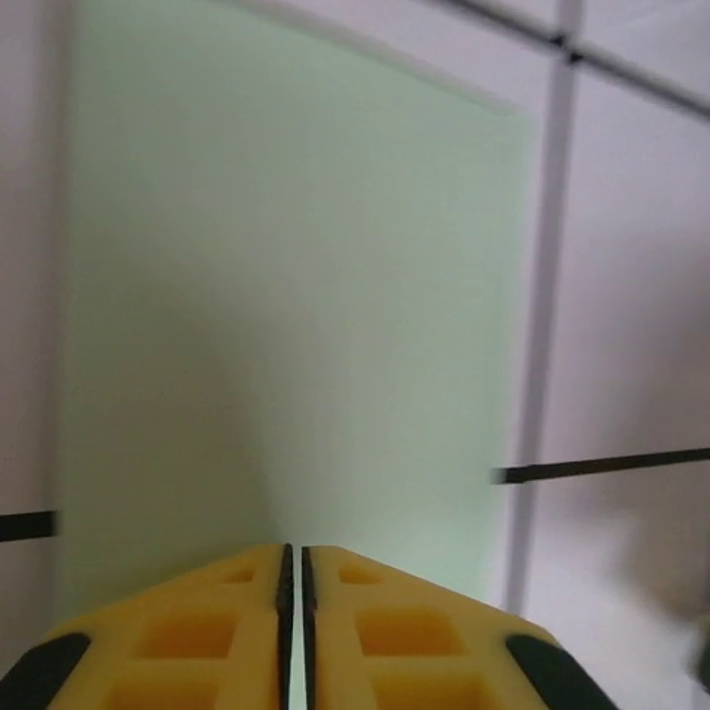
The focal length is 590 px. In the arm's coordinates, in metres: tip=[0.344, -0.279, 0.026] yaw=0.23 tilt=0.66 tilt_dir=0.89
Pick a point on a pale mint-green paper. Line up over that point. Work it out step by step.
Pale mint-green paper: at (295, 225)
Spot straight below the gripper: (256, 541)
Gap right in the picture ≈ 0.007 m
Gap up in the picture ≈ 0.057 m
Picture right, in the arm's axes = (cos(yaw), sin(yaw)) = (cos(0.23), sin(0.23)) = (0.974, 0.228)
Picture up, in the arm's axes = (-sin(yaw), cos(yaw)) = (-0.228, 0.974)
Move = gap right × picture right + gap up × picture up = 0.007 × (0.974, 0.228) + 0.057 × (-0.228, 0.974) = (-0.006, 0.057) m
Target = tip + move = (0.344, -0.279) + (-0.006, 0.057) = (0.338, -0.222) m
Distance to move = √((-0.006)² + 0.057²) = 0.057 m
Lined up before moving (within 0.02 m)? 0.057 ≥ 0.02, so no
